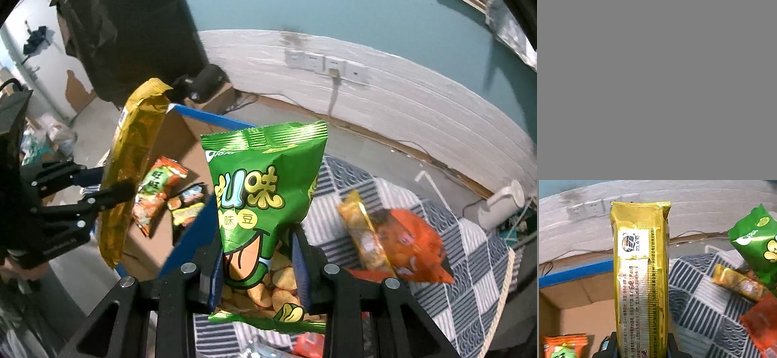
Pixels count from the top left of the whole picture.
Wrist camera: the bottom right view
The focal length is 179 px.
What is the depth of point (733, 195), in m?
0.777
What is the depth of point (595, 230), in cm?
84.3
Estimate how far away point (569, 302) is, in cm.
36.1
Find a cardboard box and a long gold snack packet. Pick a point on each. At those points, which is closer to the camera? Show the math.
Cardboard box: pixel (572, 310), depth ~ 37.3 cm
Long gold snack packet: pixel (640, 328), depth ~ 9.8 cm
Compare the depths: 9.8 < 37.3
Closer: long gold snack packet
